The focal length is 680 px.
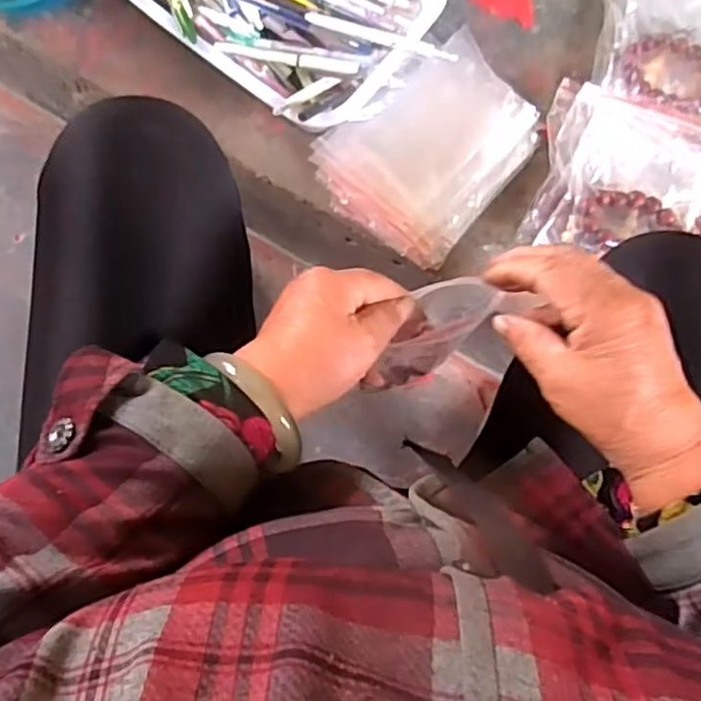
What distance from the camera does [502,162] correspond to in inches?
26.96

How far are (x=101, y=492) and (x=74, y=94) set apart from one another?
0.595m

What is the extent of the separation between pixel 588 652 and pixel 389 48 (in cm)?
54.7

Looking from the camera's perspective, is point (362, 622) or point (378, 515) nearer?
point (362, 622)

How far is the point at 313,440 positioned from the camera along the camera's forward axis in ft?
2.725

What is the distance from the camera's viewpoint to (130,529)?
29.6 centimetres

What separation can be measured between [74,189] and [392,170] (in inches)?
13.86

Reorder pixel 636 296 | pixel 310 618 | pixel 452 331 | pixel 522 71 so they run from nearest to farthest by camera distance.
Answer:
1. pixel 310 618
2. pixel 636 296
3. pixel 452 331
4. pixel 522 71

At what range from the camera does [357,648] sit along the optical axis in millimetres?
209

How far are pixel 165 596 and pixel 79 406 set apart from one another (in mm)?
126

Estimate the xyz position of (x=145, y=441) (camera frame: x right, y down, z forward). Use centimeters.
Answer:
(-9.8, 4.3, 31.1)

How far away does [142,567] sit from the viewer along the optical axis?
296 millimetres

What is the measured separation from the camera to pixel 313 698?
185 millimetres

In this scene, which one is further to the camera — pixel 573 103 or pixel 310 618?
pixel 573 103

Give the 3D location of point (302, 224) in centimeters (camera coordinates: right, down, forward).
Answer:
(-5.4, -13.2, 71.5)

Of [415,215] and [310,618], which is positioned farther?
[415,215]

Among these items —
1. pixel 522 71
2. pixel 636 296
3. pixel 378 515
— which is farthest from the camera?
pixel 522 71

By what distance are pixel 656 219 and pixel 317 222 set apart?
317 millimetres

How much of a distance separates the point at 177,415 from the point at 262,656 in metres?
0.144

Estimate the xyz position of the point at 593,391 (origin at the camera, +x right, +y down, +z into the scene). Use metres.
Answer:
(0.117, 0.021, 0.349)

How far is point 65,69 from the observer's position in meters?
0.680

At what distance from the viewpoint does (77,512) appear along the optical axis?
0.963 ft

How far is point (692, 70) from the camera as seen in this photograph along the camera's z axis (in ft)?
2.285
